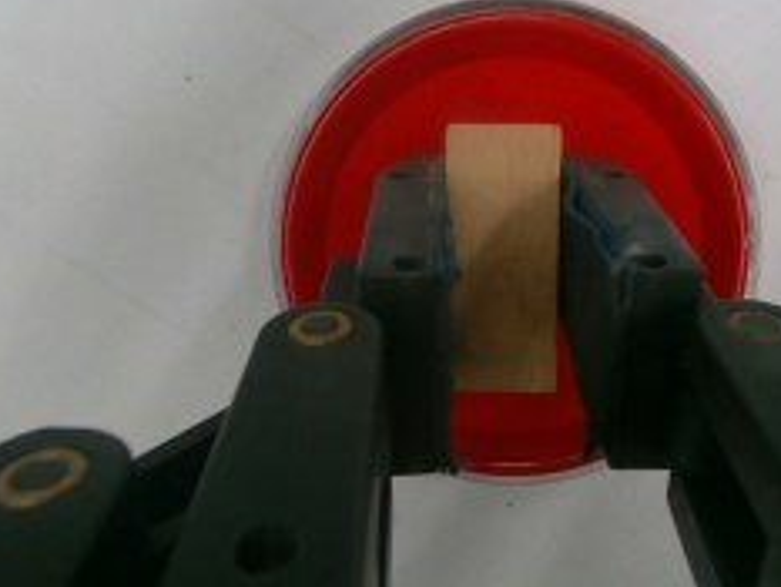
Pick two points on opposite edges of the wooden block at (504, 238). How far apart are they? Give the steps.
Physical span ≈ 3.8 cm
Edge pixels: (504, 125), (504, 390)
Span in pixels = 390 − 125 = 265 px
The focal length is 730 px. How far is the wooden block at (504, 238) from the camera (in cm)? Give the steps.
Depth = focal length × physical span ÷ span in pixels = 730 × 3.8 ÷ 265 = 10.5 cm
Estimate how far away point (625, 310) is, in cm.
8.1
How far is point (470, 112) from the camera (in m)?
0.119
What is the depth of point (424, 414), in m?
0.084
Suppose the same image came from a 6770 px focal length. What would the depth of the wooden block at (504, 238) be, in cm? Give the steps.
Depth = focal length × physical span ÷ span in pixels = 6770 × 3.8 ÷ 265 = 97.1 cm
